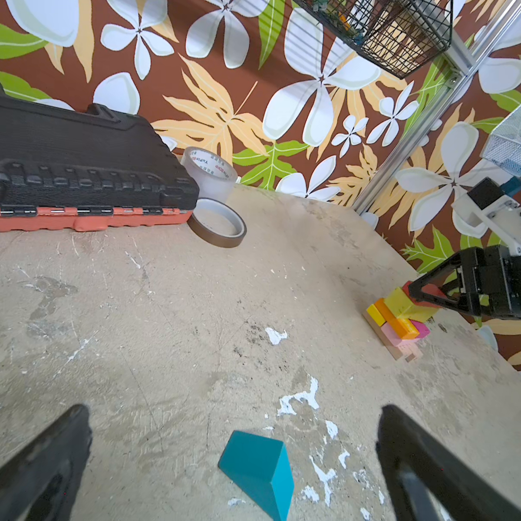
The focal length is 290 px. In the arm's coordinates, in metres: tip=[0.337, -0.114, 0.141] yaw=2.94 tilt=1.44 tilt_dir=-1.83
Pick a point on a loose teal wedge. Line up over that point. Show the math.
Loose teal wedge: at (258, 465)
Where the gripper would land: below the image
Offset right in the image: about 0.071 m
Offset up in the image: about 0.040 m
Image right, in the arm's axes = (cos(yaw), sin(yaw)) = (cos(2.94), sin(2.94)) = (-0.980, 0.200)
Image up, in the arm's axes = (-sin(yaw), cos(yaw)) = (-0.200, -0.980)
Move = offset right * image right + offset up * image up = 0.071 * (-0.980, 0.200) + 0.040 * (-0.200, -0.980) = (-0.078, -0.025) m
Goal = tip + move = (0.337, -0.114) + (-0.078, -0.025) = (0.259, -0.139) m
Distance to move = sqrt((-0.078)^2 + (-0.025)^2) = 0.082 m
Lined up before moving (within 0.02 m)? 0.082 >= 0.02, so no
